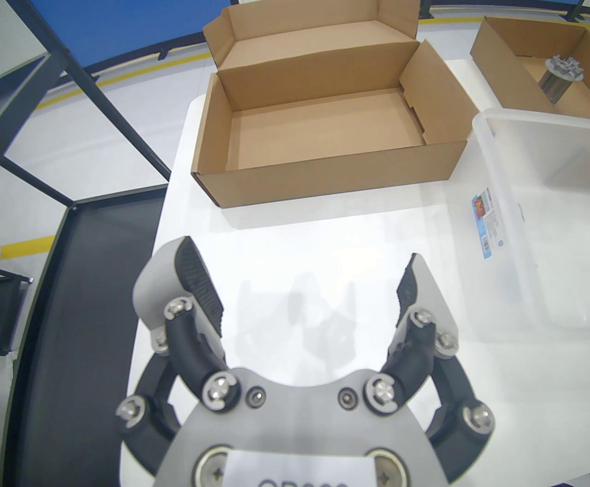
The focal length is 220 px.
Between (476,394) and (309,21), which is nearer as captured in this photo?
(476,394)

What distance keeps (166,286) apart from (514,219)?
220 mm

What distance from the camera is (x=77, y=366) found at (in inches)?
15.29

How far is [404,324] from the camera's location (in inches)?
3.34

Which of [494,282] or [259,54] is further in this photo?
[259,54]

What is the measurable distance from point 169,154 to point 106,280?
0.76 metres

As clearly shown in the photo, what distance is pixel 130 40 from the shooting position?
52.38 inches

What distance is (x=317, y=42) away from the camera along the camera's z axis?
0.34m

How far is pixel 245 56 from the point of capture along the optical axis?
13.34 inches

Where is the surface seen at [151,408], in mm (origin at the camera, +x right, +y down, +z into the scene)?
(-45, 53, 67)

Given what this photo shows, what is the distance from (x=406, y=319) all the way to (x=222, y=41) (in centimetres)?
47.5

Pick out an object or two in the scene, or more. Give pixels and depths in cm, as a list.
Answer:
- bin (531, 207): 24.2 cm

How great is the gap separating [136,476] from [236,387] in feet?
0.84

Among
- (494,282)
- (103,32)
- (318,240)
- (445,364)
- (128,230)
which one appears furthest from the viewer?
(103,32)

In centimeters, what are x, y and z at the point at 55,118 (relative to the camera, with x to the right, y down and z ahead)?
(-155.0, -83.0, 130.2)

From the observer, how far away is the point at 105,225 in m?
0.53

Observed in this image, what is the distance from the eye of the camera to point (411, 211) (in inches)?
10.18

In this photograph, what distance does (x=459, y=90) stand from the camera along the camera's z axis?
9.42 inches
